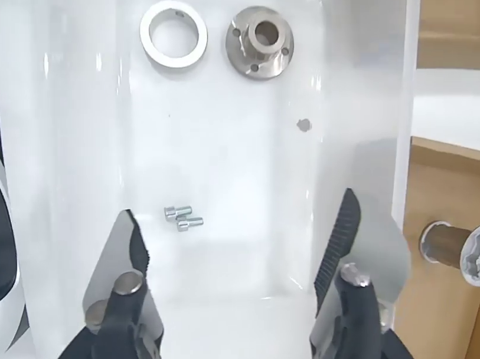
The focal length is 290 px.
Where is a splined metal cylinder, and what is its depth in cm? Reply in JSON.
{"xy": [469, 247], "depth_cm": 24.7}
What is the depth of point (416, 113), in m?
0.288
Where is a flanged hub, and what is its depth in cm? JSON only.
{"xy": [261, 44], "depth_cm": 21.8}
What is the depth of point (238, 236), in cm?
26.2
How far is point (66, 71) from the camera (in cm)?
21.5
